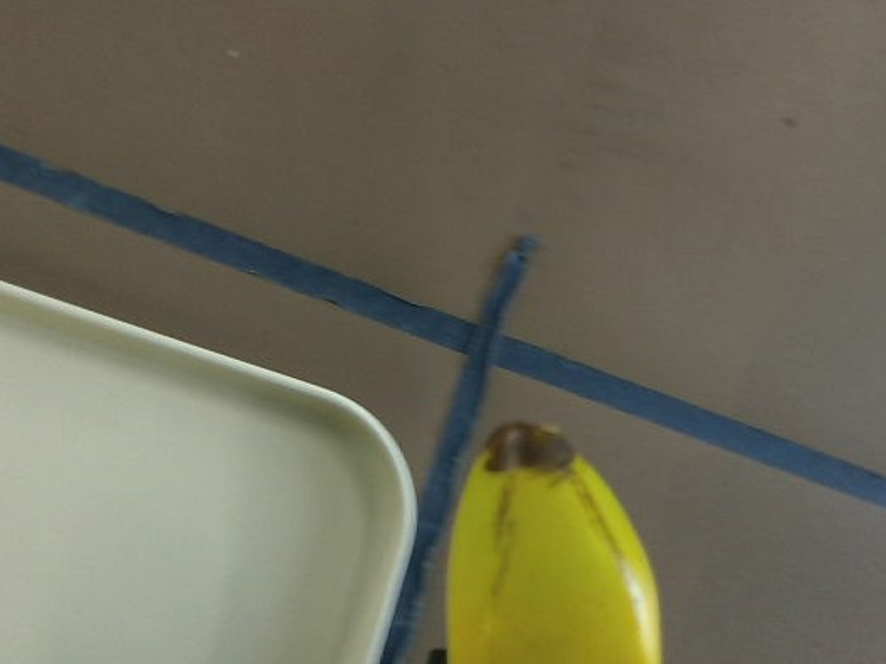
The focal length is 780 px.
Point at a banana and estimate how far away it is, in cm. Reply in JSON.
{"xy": [552, 597], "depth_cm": 12.7}
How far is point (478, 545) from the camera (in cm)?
13.7
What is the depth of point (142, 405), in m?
0.220
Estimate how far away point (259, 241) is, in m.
0.234
